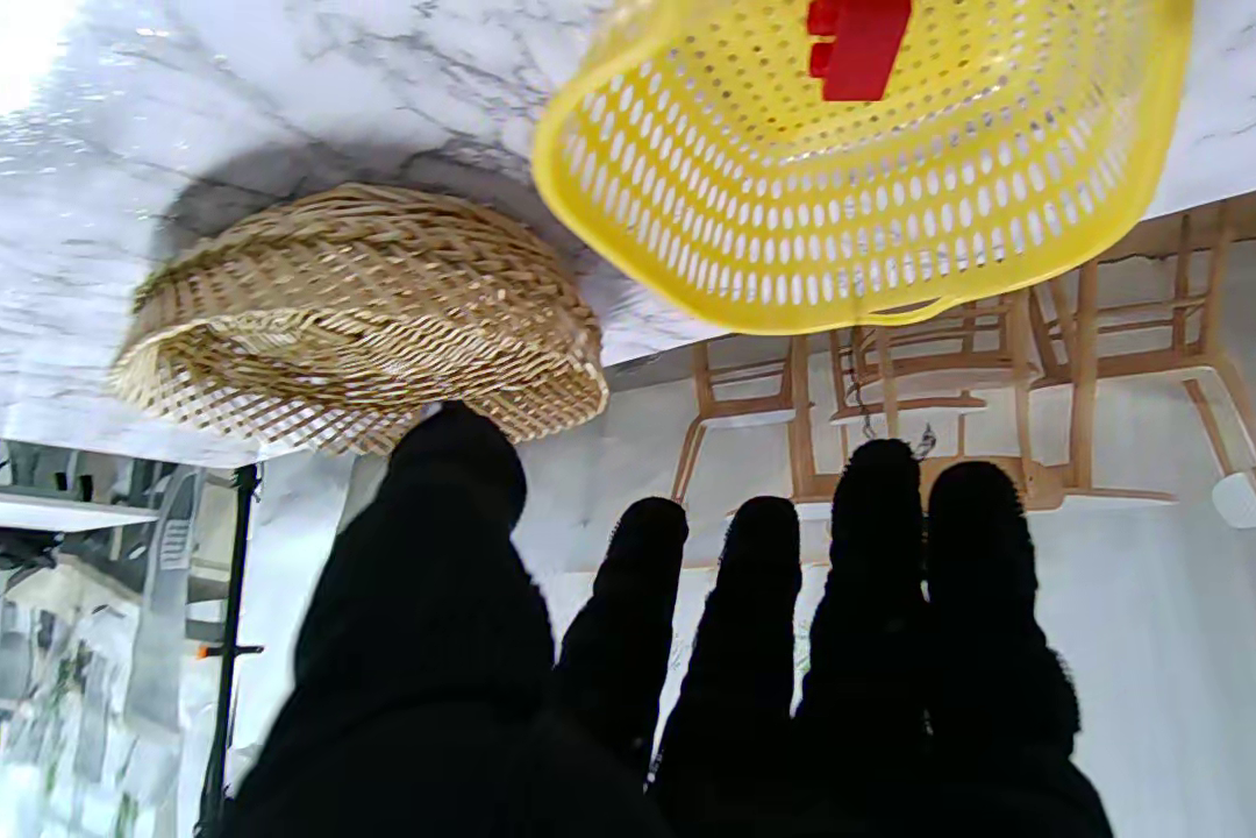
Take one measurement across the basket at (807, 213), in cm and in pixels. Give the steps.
Real size ≈ 17.7 cm
Opposite edges: (534, 167), (1160, 167)
Size in the image = 1160 - 534 = 626 px
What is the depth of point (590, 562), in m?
0.791
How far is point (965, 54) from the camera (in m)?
0.218
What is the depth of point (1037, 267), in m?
0.233
